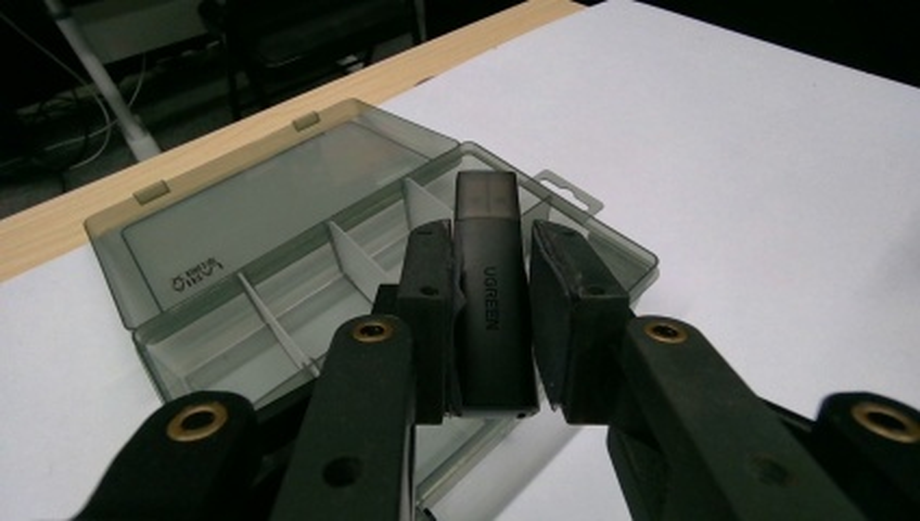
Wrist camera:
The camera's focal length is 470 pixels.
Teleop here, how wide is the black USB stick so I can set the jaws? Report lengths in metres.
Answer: Approx. 0.013 meters
